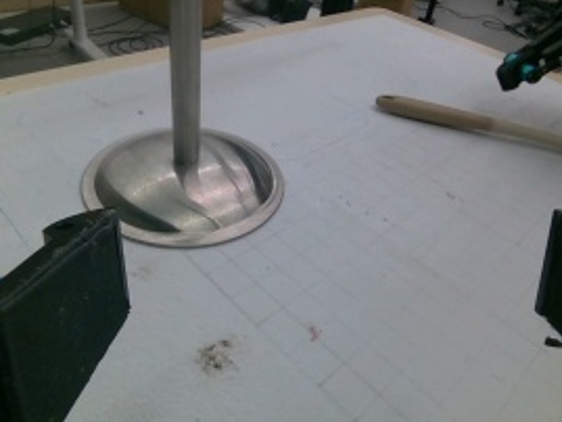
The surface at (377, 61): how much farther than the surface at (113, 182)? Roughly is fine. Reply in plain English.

It's 264 millimeters deeper.

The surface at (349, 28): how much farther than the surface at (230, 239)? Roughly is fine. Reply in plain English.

It's 384 millimeters deeper.

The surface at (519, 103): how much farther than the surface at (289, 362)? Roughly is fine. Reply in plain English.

It's 310 millimeters deeper.

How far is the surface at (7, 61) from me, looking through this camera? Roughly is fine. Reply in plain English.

Estimated at 1770 millimeters.

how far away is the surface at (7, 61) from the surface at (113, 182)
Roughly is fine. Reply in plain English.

My estimate is 1818 millimeters.

